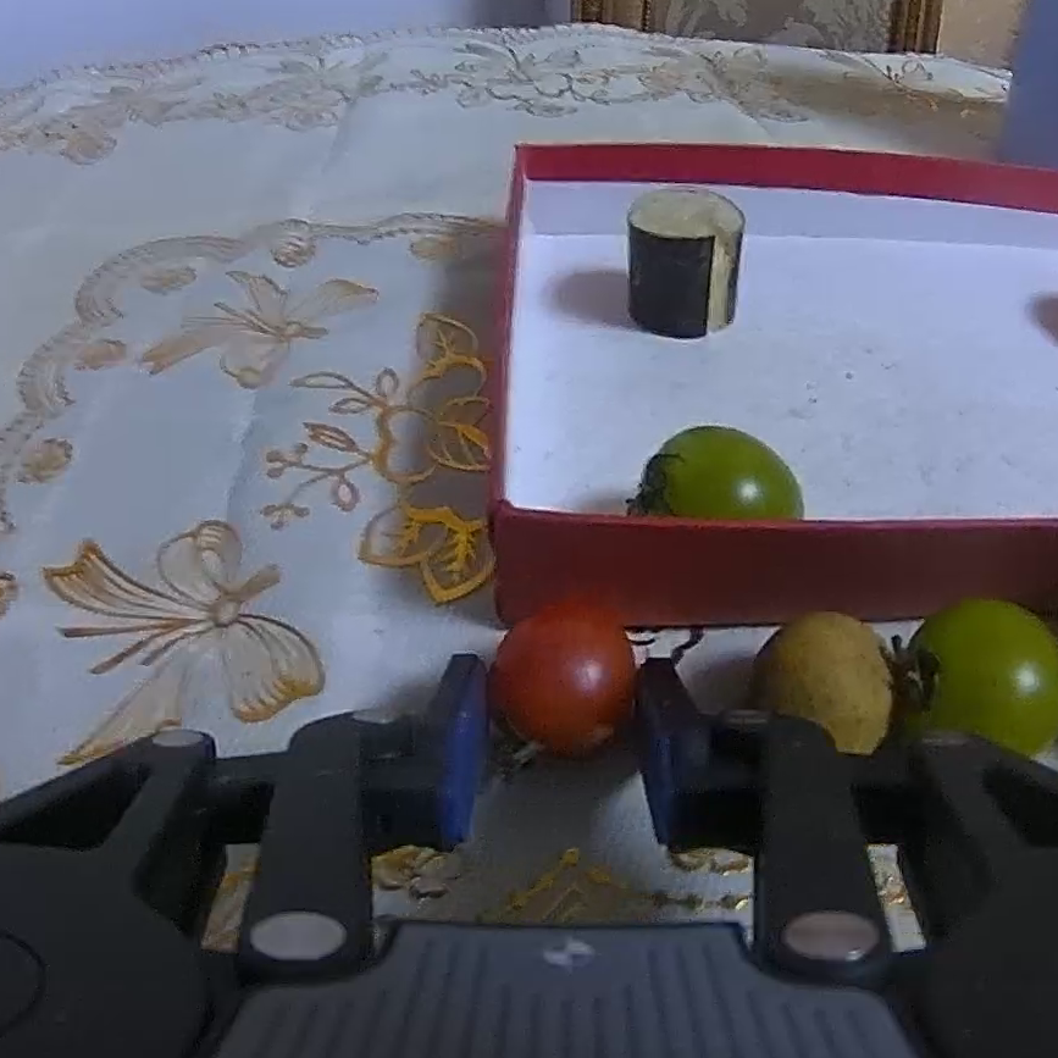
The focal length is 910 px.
Question: Is a left pan the correct fix for the green tomato at (x=710, y=472) being off-centre?
Answer: No.

Question: Facing the lens head-on, would the green tomato at (x=710, y=472) be off to your left or right?
Answer: Left.

